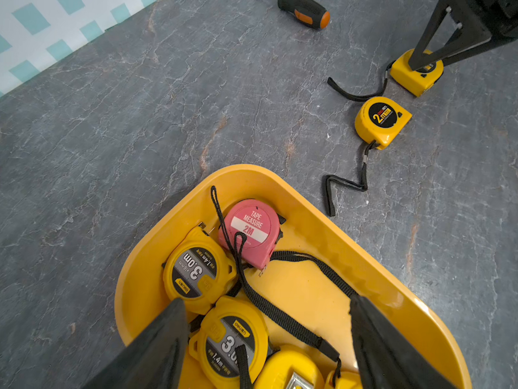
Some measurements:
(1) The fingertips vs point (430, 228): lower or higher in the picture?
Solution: lower
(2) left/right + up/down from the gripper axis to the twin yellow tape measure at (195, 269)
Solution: left by 63 mm, then down by 61 mm
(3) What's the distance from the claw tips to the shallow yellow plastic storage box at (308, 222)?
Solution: approx. 112 mm
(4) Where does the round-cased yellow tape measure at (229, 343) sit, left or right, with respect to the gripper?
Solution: left
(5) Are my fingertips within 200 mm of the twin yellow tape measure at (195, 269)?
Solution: yes
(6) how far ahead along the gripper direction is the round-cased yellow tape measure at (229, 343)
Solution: approx. 41 mm
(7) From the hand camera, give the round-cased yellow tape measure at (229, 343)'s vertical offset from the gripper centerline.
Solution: down by 95 mm
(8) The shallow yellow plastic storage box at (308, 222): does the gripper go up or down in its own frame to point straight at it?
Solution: down
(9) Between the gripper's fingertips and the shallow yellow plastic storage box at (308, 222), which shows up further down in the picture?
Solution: the gripper's fingertips
